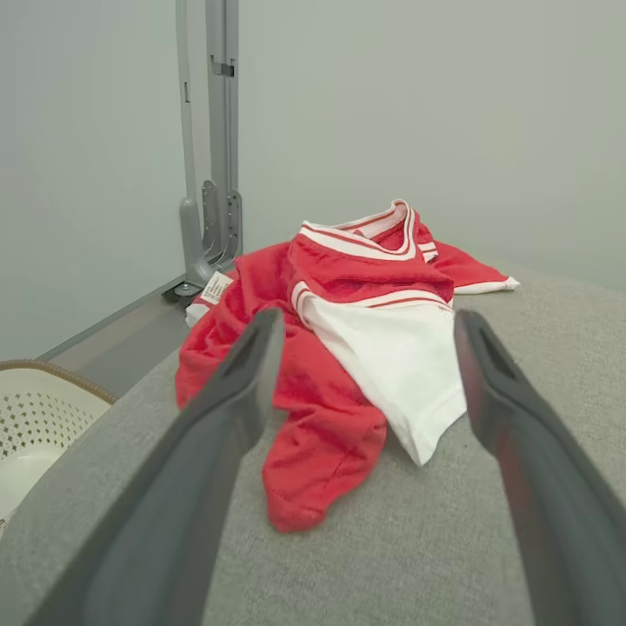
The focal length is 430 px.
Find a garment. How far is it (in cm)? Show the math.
Pixel: (361, 279)
Endpoints: (229, 286), (439, 435)
Apparent size = sqrt((439 - 229)**2 + (435 - 286)**2) = 257 px
Real size ~ 17.8 cm
Distance = focal length * real size / apparent size = 430 * 17.8 / 257 = 29.8 cm
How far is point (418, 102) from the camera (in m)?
0.677
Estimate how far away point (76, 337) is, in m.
0.664
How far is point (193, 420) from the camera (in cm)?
7.6
